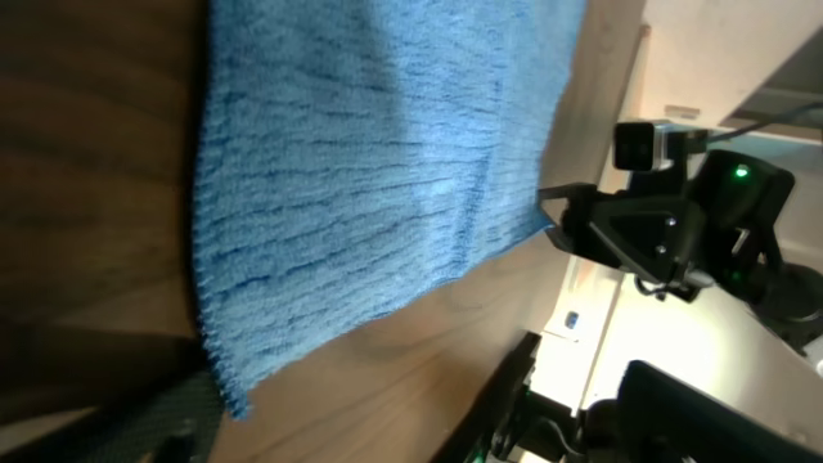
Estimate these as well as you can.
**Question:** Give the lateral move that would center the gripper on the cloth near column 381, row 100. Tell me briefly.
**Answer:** About 0.9 cm left.

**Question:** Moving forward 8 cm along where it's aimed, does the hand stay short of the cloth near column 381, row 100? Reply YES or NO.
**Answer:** NO

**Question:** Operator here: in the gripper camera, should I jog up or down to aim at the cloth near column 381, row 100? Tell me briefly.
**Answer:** Up, toward the cloth near column 381, row 100.

